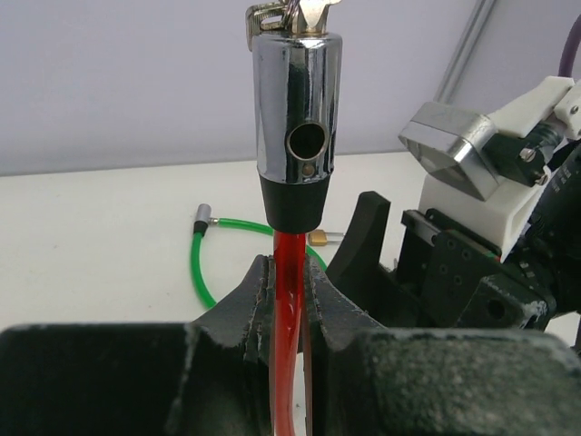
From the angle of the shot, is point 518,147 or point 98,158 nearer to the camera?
point 518,147

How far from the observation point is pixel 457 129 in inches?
6.15

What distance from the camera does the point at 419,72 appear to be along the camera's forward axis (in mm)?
766

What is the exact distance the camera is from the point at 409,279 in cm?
22.2

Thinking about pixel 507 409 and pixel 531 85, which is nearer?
pixel 507 409

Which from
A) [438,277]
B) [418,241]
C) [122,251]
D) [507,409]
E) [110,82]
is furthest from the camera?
[110,82]

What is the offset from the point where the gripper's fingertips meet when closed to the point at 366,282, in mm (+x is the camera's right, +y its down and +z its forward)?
(48, 22, 80)

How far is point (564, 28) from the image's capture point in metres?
0.589

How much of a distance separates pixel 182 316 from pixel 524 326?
37.7 cm

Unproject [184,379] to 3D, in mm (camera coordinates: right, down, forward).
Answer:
(-11, 16, 36)

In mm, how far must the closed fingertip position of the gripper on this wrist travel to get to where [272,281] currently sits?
37

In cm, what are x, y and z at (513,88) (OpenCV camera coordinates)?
(42.9, -25.6, 67.8)

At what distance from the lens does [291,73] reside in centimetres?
9.6

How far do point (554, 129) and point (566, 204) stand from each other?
6.3 cm

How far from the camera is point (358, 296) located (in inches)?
9.06

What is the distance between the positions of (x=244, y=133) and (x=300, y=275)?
0.614 metres

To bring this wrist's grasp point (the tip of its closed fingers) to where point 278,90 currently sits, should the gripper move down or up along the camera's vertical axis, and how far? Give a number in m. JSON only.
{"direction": "up", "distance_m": 0.055}

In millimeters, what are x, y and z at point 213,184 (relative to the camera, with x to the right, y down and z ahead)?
(-139, -66, 640)

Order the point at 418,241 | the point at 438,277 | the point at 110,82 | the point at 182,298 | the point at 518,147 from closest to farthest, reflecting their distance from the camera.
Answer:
the point at 518,147 < the point at 438,277 < the point at 418,241 < the point at 182,298 < the point at 110,82

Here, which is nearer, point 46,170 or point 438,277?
point 438,277

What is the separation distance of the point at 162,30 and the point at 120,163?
0.249m

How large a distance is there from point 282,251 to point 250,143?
629mm

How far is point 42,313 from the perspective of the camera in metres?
0.406

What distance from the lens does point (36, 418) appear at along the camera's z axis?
2.9 centimetres

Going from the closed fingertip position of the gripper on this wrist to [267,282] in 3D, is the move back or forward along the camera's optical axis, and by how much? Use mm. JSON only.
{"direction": "back", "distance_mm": 39}

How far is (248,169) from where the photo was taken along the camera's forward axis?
0.696 metres

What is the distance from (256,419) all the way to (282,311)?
0.068 m
